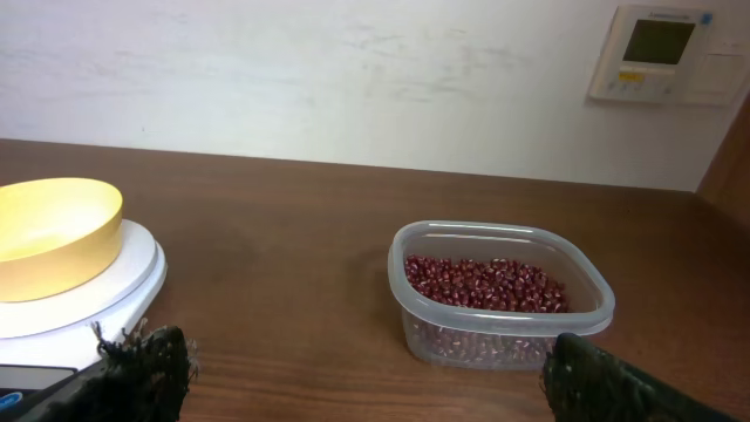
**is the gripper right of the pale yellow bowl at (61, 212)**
yes

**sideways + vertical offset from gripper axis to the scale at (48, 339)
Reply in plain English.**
To line the gripper up with the scale at (48, 339) in its own frame, it should move 22.5 cm left and 11.9 cm down.

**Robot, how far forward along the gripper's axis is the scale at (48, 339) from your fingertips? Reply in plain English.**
Ignoring sideways offset, the scale at (48, 339) is ahead of the fingertips along the approach axis by 12.8 cm.

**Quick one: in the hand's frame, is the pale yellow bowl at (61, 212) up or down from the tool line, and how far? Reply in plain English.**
For the arm to point straight at the pale yellow bowl at (61, 212), its up/down shift in the gripper's own frame is 6.9 cm down.

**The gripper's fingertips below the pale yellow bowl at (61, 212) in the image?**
Yes.

